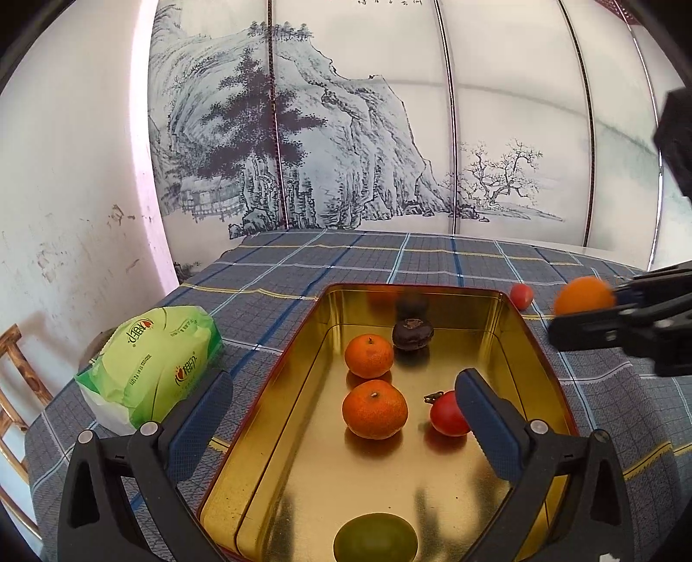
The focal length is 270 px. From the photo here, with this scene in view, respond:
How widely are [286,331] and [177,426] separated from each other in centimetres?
21.5

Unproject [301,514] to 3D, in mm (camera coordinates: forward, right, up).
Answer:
(110, -24, -124)

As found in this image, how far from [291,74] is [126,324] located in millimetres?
736

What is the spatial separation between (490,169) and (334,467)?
781 millimetres

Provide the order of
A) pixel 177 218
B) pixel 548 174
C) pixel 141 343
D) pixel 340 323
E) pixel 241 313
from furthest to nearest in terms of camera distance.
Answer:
pixel 177 218 → pixel 548 174 → pixel 241 313 → pixel 340 323 → pixel 141 343

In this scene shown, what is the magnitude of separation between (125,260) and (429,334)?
3.228 ft

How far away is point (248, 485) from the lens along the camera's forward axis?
11.2 centimetres

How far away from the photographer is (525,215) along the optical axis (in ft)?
2.090

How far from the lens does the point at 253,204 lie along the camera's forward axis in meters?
0.737

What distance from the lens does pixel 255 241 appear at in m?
0.644

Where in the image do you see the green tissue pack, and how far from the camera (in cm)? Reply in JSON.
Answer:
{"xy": [149, 368], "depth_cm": 14.9}

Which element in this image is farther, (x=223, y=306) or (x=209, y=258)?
(x=209, y=258)

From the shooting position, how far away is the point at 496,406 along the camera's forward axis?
0.073 meters

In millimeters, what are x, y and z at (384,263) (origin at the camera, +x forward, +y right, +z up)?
(441, 68, 51)

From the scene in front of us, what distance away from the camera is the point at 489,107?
0.527 meters

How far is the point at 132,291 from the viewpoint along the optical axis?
74.0cm

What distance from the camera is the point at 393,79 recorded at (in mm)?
536

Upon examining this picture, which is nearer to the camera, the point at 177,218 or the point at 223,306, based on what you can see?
the point at 223,306
